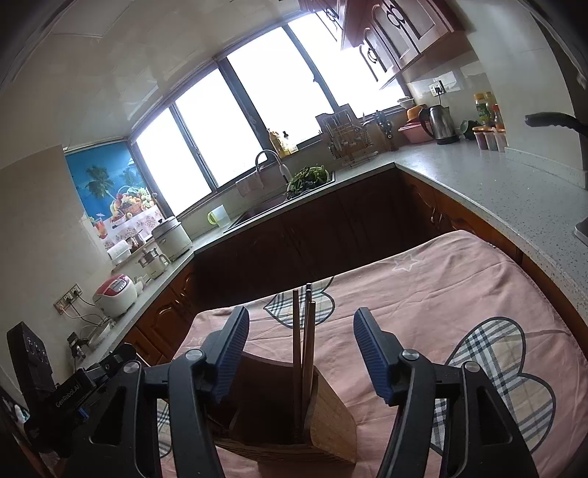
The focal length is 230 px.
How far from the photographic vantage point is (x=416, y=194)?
898 mm

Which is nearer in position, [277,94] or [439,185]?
[439,185]

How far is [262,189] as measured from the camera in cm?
175.4

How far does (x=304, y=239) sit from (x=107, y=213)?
1.75 meters

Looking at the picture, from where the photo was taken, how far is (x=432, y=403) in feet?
0.16

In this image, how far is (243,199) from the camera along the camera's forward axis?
5.999ft

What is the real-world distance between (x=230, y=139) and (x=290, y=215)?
1.14 metres

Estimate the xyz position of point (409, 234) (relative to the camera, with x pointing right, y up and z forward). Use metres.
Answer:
(0.637, 0.101, 1.196)

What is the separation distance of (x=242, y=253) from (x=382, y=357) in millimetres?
1411

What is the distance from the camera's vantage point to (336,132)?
1.34m

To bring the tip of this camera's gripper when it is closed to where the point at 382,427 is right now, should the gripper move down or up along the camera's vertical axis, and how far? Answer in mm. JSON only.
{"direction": "down", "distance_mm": 170}

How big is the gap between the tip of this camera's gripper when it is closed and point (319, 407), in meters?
0.09

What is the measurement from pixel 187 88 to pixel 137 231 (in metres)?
1.45

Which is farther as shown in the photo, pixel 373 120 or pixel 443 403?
pixel 373 120

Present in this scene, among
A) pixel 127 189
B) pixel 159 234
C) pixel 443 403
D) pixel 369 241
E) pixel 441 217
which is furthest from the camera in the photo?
pixel 127 189

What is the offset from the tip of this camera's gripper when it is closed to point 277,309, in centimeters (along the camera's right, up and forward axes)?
(-5.1, -9.6, 38.9)

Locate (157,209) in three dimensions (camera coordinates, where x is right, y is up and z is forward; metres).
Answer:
(-1.524, 0.458, 2.069)

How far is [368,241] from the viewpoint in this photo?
1275 millimetres

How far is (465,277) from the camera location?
310mm

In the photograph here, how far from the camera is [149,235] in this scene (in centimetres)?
185.5

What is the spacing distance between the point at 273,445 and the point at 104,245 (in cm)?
200.0

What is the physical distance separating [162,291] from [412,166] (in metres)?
1.45

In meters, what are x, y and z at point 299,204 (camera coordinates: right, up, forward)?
(0.003, 0.264, 1.229)

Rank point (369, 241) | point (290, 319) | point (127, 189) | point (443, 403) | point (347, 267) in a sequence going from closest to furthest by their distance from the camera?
point (443, 403)
point (290, 319)
point (369, 241)
point (347, 267)
point (127, 189)

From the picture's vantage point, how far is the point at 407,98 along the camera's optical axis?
1303 mm

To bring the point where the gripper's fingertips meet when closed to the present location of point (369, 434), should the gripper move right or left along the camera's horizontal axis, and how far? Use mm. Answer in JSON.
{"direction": "right", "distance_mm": 83}

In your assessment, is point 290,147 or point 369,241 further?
point 290,147
